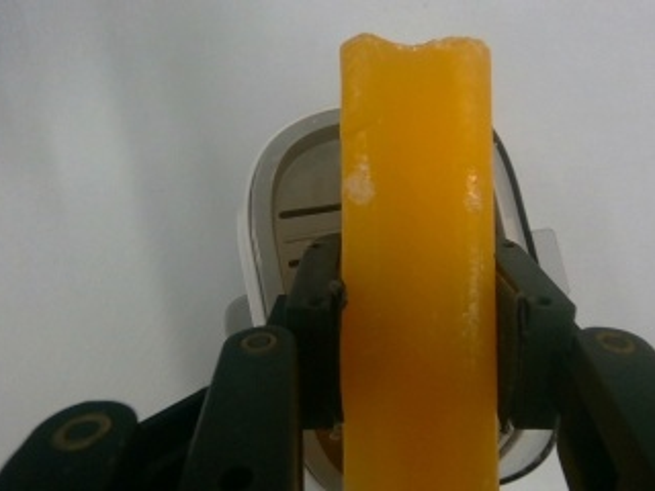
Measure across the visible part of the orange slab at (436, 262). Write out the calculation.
Actual size ~ 2.9 cm
Edges: (340, 263), (494, 262)
Size in the image = sqrt((494 - 340)**2 + (263 - 262)**2) = 154 px
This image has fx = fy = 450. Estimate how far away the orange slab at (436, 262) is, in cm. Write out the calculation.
Depth = focal length * actual size / size in the image = 450 * 2.9 / 154 = 8.5 cm
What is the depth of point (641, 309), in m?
0.18
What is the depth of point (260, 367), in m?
0.07
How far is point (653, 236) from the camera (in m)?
0.19
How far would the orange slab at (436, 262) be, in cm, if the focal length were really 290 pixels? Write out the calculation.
Depth = focal length * actual size / size in the image = 290 * 2.9 / 154 = 5.5 cm
